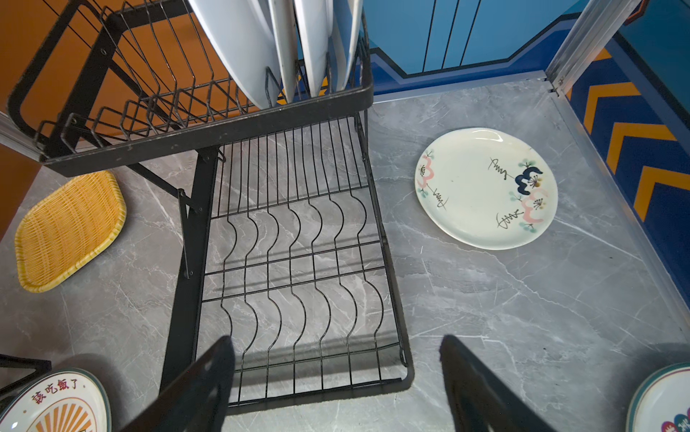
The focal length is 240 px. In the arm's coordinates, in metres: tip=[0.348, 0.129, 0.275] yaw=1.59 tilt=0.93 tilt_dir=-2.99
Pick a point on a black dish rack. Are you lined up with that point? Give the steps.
Black dish rack: at (286, 278)
Going straight down, the gripper lands at: (367, 338)
Error right in the image ≈ -0.120 m
Error up in the image ≈ 0.079 m
Image right, in the arm's axes = (cos(yaw), sin(yaw)) = (cos(1.59), sin(1.59)) = (-0.019, 1.000)
Image up, in the arm's axes = (-sin(yaw), cos(yaw)) = (-1.000, -0.019)
Move = error right · image right + error up · image up = -0.120 · (-0.019, 1.000) + 0.079 · (-1.000, -0.019) = (-0.077, -0.122) m
Goal = tip + move = (0.348, 0.129) + (-0.077, -0.122) = (0.271, 0.007) m
Length of the move = √((-0.077)² + (-0.122)²) = 0.144 m
Lined up (within 0.02 m)? 0.144 ≥ 0.02, so no
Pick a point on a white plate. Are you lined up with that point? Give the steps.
White plate: at (485, 182)
Going straight down, the gripper lands at: (367, 338)
Error right in the image ≈ 0.201 m
Error up in the image ≈ 0.207 m
Image right, in the arm's axes = (cos(yaw), sin(yaw)) = (cos(1.59), sin(1.59)) = (-0.019, 1.000)
Image up, in the arm's axes = (-sin(yaw), cos(yaw)) = (-1.000, -0.019)
Move = error right · image right + error up · image up = 0.201 · (-0.019, 1.000) + 0.207 · (-1.000, -0.019) = (-0.211, 0.197) m
Goal = tip + move = (0.348, 0.129) + (-0.211, 0.197) = (0.137, 0.326) m
Length of the move = √((-0.211)² + 0.197²) = 0.289 m
Lined up (within 0.02 m)? 0.289 ≥ 0.02, so no
